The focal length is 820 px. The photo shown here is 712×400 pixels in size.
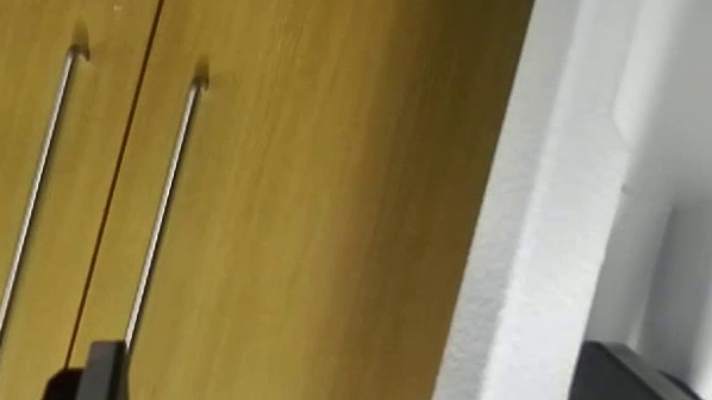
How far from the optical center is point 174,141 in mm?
1250

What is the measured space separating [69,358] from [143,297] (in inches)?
6.10

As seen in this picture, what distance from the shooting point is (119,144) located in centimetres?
124.6

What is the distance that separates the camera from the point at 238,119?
49.54 inches

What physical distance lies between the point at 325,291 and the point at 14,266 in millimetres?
492

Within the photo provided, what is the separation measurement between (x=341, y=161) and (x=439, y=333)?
11.59 inches

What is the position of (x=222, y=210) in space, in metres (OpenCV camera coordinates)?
(-0.205, 0.015, 1.240)

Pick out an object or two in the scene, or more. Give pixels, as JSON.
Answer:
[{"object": "pale strip", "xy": [507, 233]}]

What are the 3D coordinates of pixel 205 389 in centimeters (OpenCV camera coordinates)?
(-22.7, 28.9, 120.6)

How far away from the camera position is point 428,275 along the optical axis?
1.25m

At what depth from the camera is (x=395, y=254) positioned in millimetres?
1246

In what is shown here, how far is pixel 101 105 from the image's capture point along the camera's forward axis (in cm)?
125.2

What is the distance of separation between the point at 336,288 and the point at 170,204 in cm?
28.4

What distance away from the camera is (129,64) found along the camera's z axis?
1.26m

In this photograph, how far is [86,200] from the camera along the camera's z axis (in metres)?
1.23
